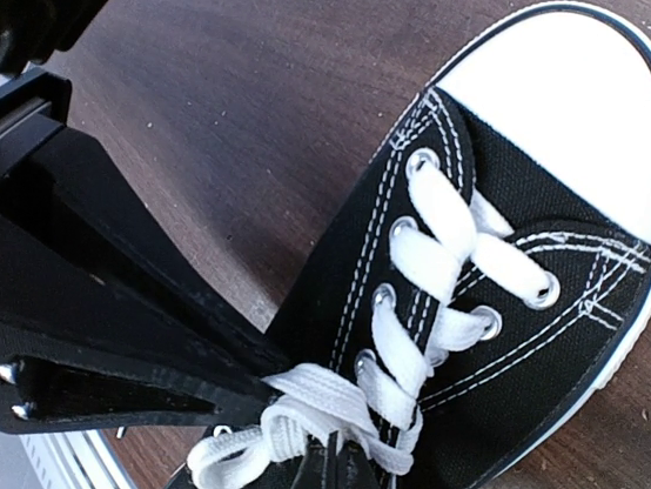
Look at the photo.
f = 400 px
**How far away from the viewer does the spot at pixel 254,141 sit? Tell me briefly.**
The spot at pixel 254,141 sits about 16.7 cm away.

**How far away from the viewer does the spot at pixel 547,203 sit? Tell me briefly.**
The spot at pixel 547,203 sits about 7.9 cm away.

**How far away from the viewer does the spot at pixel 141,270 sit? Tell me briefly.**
The spot at pixel 141,270 sits about 7.5 cm away.

